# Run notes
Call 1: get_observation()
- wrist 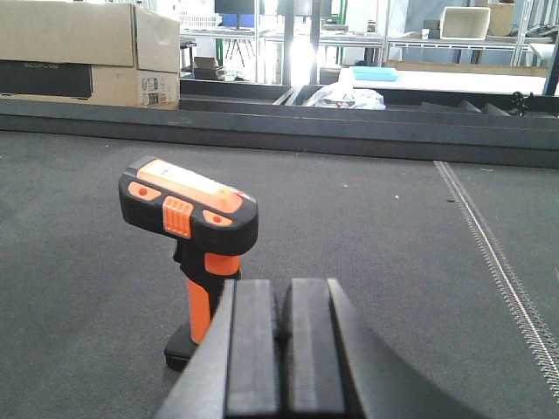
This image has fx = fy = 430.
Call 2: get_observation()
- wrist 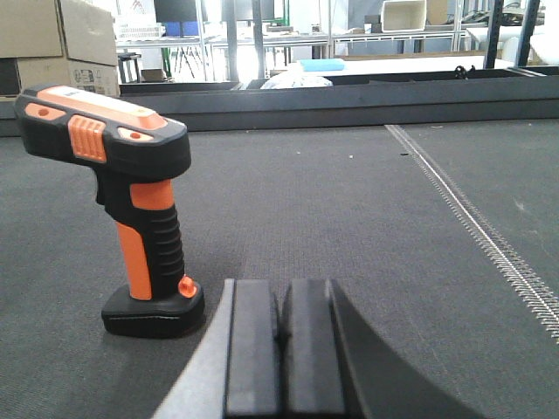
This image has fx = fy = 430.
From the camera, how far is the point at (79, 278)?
That's 0.411 m.
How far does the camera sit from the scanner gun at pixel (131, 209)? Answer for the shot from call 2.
Roughly 0.304 m.
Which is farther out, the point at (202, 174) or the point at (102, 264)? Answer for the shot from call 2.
My answer is the point at (202, 174).
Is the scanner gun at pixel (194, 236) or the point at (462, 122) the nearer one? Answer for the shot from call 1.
That's the scanner gun at pixel (194, 236).
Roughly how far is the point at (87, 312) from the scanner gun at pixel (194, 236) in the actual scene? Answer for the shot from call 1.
Around 0.214 m, point to point.
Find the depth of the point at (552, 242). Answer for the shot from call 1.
I'd estimate 0.614 m.
